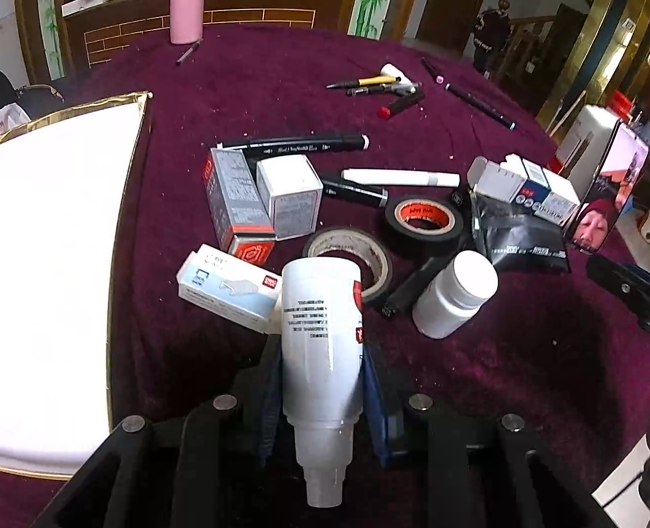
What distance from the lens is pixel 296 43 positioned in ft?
1.600

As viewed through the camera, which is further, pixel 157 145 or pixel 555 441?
pixel 157 145

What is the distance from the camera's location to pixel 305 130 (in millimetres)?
299

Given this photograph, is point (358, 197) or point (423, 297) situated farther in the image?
point (358, 197)

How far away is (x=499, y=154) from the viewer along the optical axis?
0.367 metres

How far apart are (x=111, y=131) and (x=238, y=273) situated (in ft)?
0.722

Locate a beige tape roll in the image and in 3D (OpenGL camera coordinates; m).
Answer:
(351, 248), at (0.019, 0.011, -0.214)

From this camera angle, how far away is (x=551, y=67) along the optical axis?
2.061 meters

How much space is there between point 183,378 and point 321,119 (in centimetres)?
29.2

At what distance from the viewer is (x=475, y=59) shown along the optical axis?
7.942 feet

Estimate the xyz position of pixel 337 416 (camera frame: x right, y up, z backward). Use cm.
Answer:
(0.4, -5.2, -9.6)

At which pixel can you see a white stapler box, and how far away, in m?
(229, 287), 0.161 m

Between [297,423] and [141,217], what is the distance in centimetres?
18.9

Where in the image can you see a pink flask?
[187, 11]

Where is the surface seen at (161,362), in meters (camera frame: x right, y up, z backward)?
(-0.091, -0.055, -0.147)

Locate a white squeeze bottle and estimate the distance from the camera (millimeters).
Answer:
[322, 322], 103 millimeters

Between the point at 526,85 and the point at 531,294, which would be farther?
the point at 526,85

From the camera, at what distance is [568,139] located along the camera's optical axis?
0.872 feet

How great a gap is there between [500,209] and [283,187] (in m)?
0.181

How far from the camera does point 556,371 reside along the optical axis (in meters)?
0.186

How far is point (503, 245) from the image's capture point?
21.8 cm

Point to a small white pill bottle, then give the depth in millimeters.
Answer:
(454, 294), 153 millimeters
